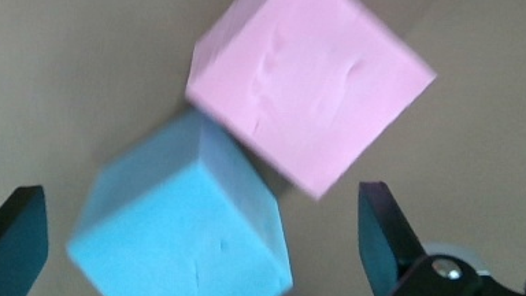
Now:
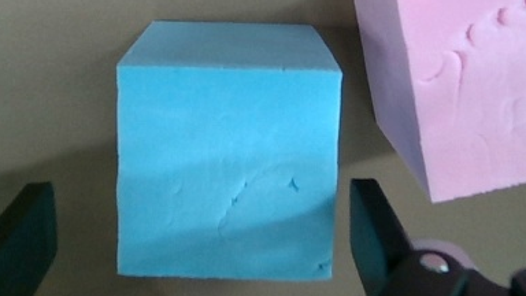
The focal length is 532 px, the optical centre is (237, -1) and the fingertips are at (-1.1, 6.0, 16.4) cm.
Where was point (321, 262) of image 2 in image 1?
[279, 279]
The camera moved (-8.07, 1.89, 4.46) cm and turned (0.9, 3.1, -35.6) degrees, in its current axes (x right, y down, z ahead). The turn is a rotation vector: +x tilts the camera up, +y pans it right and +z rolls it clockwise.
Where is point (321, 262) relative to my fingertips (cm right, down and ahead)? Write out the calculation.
In image 1: (279, 279)
Lens distortion: small
With the camera's turn undone = (279, 279) rotated by (-0.9, -3.1, 35.6) degrees = (77, 254)
Disparity in x = 77 − 321 = -244 px
Pixels from centre = 77 − 237 = -160 px
Depth = (focal length × move right − pixels from centre × move ahead) / disparity = (532 × (-8.07) − (-160) × 4.46) / (-244) = (-4293.24 − (-713.6)) / (-244) = -3579.64 / (-244) = 14.7 cm
Right of the camera = (x − centre x) × depth / focal length = (321 − 237) × 14.7 / 532 = 2.3 cm
Down from the camera = (y − centre y) × depth / focal length = (262 − (-1)) × 14.7 / 532 = 7.3 cm
Offset = (right, down, depth) − fingertips = (2.3, 7.3, 14.7) − (-1.1, 6.0, 16.4) = (3.4, 1.3, -1.7) cm
Between the fingers? maybe
